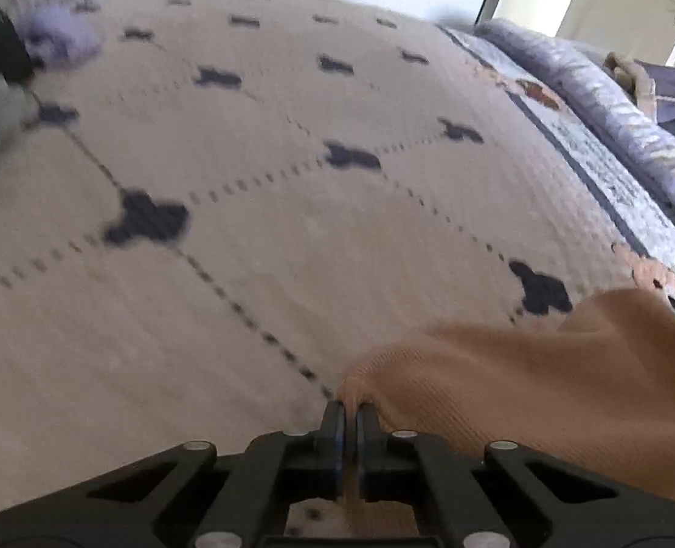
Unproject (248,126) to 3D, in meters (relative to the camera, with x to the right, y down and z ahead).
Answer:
(-0.089, -0.148, 0.434)

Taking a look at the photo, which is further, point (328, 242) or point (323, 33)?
point (323, 33)

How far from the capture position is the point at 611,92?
2.505 ft

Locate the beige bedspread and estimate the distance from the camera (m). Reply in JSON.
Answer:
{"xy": [243, 241], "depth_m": 0.307}

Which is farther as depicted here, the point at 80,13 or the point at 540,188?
the point at 80,13

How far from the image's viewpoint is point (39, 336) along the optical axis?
0.709ft

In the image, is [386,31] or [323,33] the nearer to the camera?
[323,33]

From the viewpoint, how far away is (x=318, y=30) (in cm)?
76.9

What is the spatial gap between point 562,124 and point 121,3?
88.5cm

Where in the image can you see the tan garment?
(584, 381)

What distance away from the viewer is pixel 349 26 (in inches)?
33.19

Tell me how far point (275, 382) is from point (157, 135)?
0.278 meters

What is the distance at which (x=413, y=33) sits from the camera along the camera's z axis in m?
0.948

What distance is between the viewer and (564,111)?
2.638 ft

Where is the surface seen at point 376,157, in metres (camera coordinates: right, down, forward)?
(0.039, -0.118, 0.449)

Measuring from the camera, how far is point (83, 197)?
0.303 meters

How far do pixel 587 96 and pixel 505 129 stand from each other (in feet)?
1.188

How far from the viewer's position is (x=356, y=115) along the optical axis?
0.513 metres

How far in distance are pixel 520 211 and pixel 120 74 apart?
0.490m
